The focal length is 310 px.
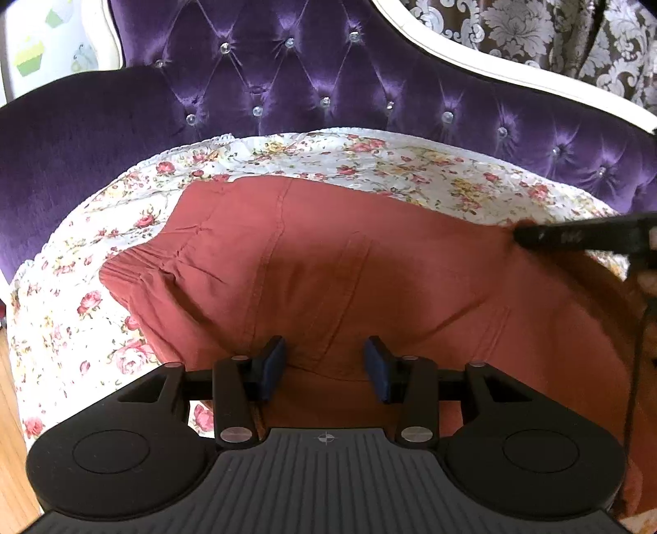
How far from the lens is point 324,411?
0.13 metres

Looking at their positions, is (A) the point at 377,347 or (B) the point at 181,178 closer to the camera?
(A) the point at 377,347

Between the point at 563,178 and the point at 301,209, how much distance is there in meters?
0.45

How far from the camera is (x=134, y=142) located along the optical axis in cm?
33.7

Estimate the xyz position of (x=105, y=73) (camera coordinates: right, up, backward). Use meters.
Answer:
(-0.322, 0.293, -0.282)

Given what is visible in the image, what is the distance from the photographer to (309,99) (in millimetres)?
428

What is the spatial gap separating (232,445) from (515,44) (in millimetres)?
614

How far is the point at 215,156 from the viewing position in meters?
0.35

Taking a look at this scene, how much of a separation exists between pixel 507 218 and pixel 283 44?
1.325 feet

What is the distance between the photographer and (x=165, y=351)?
0.13 meters

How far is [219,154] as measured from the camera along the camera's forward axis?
35.4 centimetres

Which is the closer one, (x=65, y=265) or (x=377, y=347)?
(x=377, y=347)

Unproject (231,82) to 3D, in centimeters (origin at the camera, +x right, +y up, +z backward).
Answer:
(-15.0, 30.1, -39.6)

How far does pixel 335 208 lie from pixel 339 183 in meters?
0.12

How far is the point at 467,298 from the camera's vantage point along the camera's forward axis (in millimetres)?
161

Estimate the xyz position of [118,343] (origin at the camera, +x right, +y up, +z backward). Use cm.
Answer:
(-14.1, -4.7, -16.8)

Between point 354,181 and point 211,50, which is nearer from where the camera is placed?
point 354,181

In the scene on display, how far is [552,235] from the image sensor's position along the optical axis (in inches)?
7.35

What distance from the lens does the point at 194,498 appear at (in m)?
0.04

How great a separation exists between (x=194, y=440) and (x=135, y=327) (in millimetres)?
156

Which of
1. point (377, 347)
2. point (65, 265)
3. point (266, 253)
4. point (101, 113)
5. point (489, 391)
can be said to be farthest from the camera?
point (101, 113)

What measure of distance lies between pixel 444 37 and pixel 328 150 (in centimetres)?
29.4

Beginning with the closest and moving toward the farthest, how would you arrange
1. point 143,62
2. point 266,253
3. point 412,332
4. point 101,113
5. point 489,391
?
point 489,391
point 412,332
point 266,253
point 101,113
point 143,62
